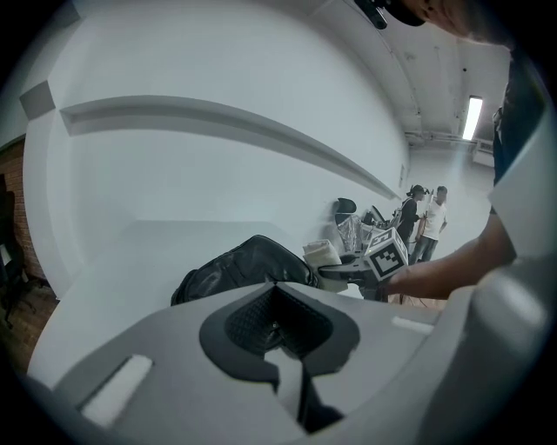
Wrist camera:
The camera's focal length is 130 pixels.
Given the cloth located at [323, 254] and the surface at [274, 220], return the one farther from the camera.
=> the surface at [274, 220]
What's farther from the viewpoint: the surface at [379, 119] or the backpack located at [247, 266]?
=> the surface at [379, 119]
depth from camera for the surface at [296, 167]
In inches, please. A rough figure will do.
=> roughly 43 inches
